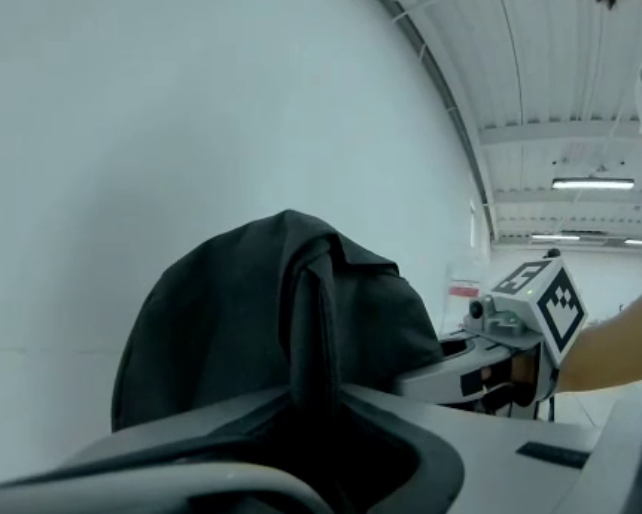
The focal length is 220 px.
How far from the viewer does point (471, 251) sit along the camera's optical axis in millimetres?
1293

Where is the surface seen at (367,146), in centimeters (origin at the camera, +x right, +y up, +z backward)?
(14.8, 35.3, -68.3)

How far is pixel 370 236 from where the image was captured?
676 mm

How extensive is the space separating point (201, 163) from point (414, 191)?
90.1cm

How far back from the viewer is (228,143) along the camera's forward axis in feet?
1.179

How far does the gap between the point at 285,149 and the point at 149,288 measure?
0.365 meters

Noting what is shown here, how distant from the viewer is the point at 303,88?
0.487 m

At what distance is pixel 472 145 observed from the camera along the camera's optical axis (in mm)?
2068

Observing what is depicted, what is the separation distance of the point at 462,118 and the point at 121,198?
2.455 m

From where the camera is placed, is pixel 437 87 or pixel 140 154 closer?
pixel 140 154

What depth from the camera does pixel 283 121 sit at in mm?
446

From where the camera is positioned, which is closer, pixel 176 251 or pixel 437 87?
pixel 176 251

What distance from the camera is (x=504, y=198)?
3.328 metres

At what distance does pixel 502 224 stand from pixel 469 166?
3096 millimetres

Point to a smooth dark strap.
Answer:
[316,330]

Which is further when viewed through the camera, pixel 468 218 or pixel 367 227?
pixel 468 218

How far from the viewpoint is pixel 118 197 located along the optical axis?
23.8 cm

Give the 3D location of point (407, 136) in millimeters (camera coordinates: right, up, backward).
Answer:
(395, 556, -946)
